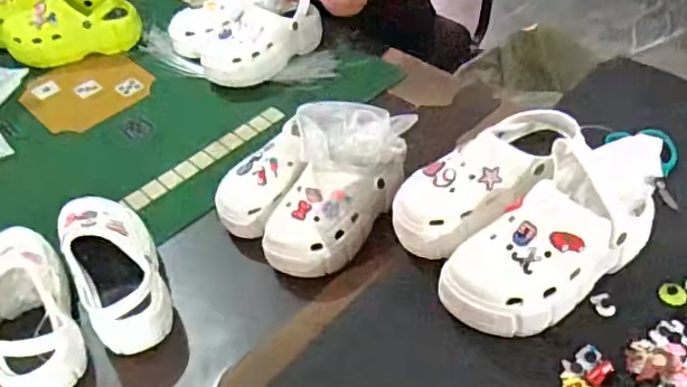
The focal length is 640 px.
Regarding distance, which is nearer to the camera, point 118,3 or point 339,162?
point 339,162

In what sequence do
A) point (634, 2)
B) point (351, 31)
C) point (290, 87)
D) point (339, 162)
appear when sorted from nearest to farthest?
point (339, 162)
point (290, 87)
point (351, 31)
point (634, 2)

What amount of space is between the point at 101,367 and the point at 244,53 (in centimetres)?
58.7

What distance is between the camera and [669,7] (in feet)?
7.751

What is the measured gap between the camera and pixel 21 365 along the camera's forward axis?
0.732 metres

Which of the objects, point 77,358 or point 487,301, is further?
point 77,358

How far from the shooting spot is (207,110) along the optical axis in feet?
3.825

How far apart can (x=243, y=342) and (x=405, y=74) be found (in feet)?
2.012

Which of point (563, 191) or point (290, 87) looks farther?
point (290, 87)

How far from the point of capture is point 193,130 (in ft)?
3.799

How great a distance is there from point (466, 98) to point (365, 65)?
20.1 centimetres

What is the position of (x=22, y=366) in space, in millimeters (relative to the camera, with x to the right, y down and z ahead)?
(-368, 199, 732)

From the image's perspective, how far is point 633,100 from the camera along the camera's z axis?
0.921 meters

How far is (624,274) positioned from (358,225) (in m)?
0.335

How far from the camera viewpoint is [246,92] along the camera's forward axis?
1192mm

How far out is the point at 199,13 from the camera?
121.8cm

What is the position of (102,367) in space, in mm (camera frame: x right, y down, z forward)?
(-300, 217, 794)

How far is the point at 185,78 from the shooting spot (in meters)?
1.186

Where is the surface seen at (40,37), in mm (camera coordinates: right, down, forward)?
(-570, -294, 1200)

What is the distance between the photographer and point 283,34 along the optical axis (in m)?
1.165

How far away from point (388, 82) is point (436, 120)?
15.1cm

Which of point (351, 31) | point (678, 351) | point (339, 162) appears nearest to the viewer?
point (678, 351)

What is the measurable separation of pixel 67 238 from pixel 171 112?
1.362 feet
